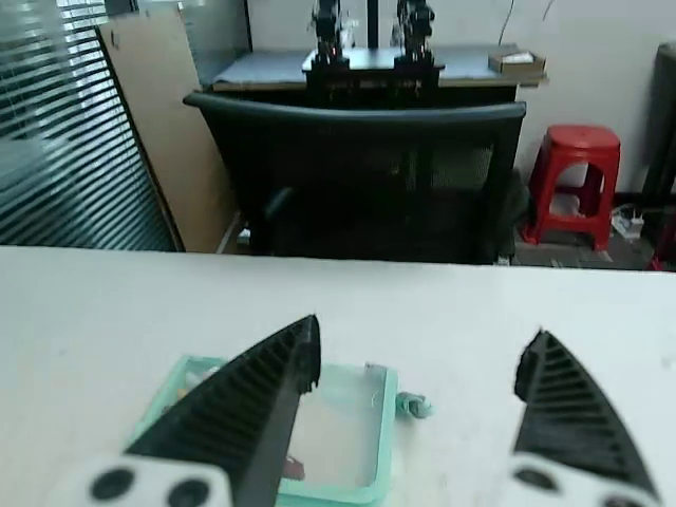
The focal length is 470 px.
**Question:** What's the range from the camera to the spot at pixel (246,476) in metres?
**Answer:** roughly 0.08 metres

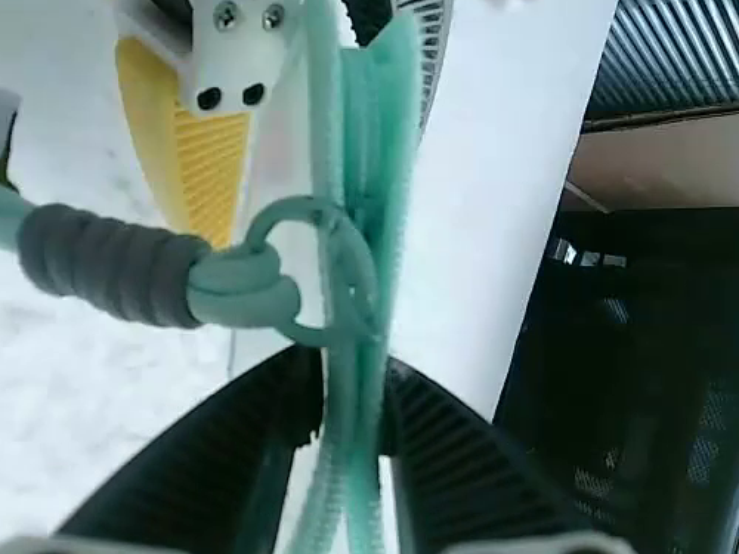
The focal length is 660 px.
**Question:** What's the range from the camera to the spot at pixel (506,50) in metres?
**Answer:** roughly 0.57 metres

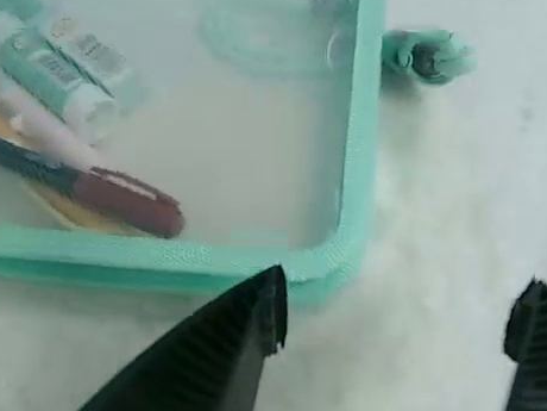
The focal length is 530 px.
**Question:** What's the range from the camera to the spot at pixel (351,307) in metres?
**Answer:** roughly 0.21 metres

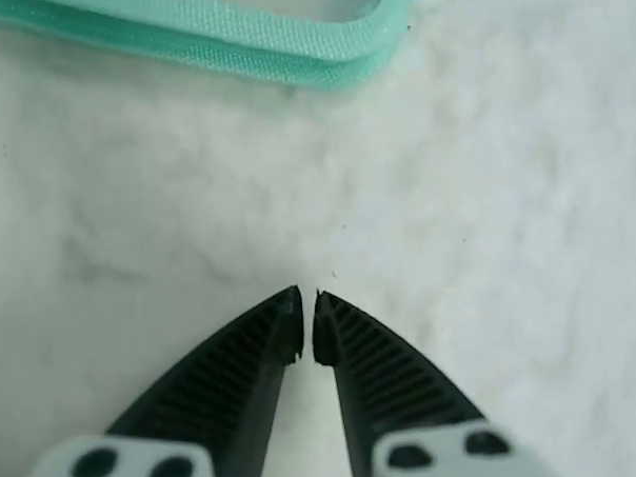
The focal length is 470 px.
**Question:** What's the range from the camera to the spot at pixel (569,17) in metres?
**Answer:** roughly 0.18 metres

